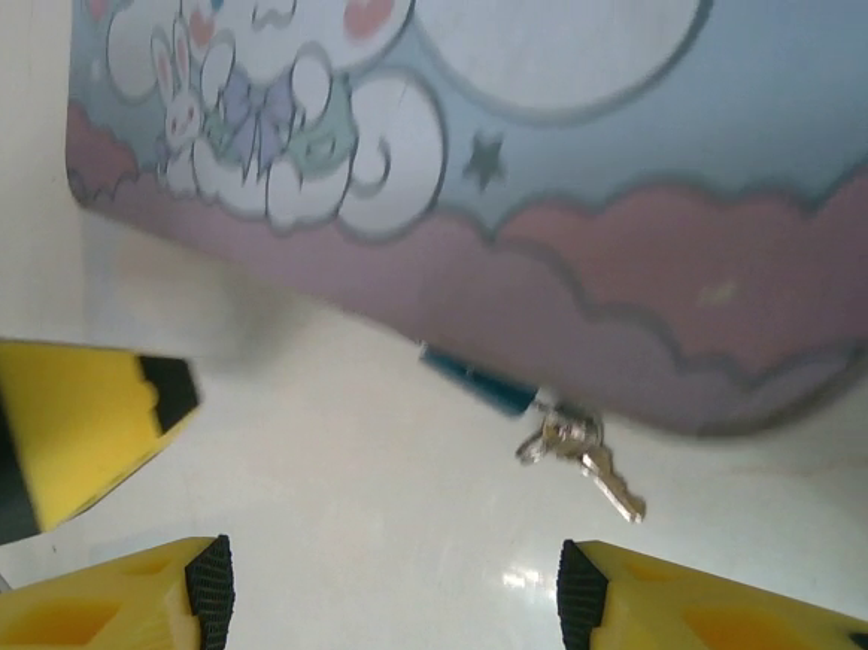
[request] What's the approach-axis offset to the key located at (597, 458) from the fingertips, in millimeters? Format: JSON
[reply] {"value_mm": 41}
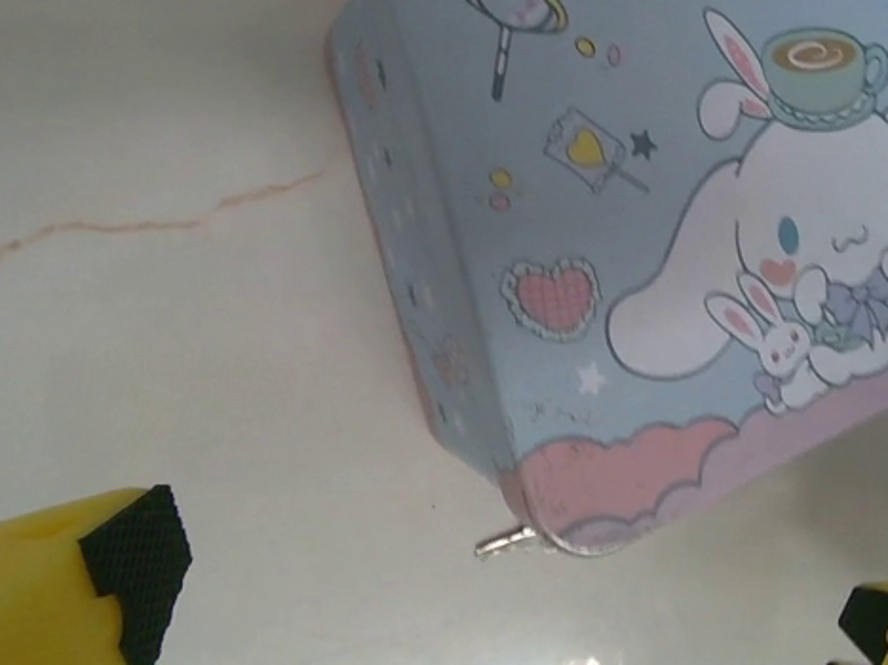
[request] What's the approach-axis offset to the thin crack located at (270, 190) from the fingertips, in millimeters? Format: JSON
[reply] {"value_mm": 107}
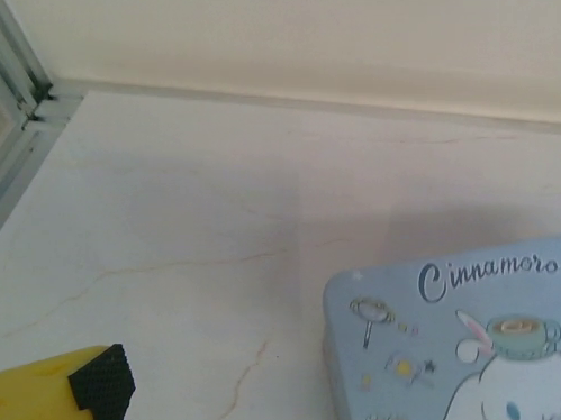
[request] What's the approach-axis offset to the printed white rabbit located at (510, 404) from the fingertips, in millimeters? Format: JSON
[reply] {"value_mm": 69}
